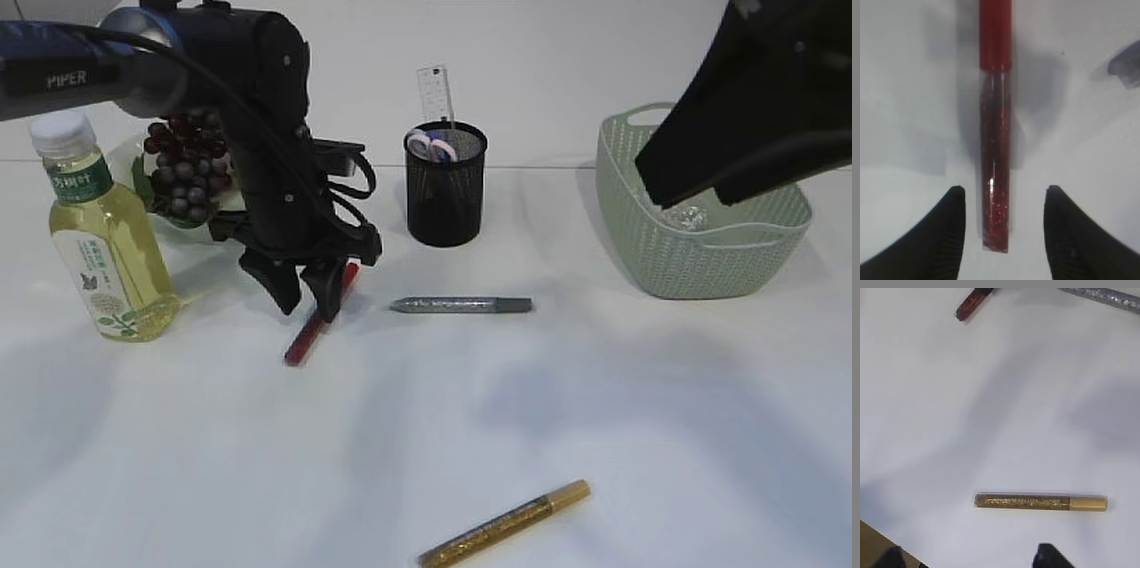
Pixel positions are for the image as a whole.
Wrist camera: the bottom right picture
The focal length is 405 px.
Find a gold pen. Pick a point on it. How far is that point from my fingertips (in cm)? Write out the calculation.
Where the fingertips would meet: at (965, 555), depth ≈ 12.1 cm
Gold pen: at (1040, 503), depth ≈ 39.6 cm
Forward = object depth - fingertip depth = 39.6 - 12.1 = 27.5 cm
Right of the fingertips ≈ 7.0 cm
Down from the fingertips ≈ 0.6 cm
Total distance = √(forward² + right² + down²) = √(27.5² + 7.0² + 0.6²) = 28.4 cm
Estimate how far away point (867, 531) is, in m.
1.403
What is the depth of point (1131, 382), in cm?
38.8
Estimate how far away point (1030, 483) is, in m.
0.414
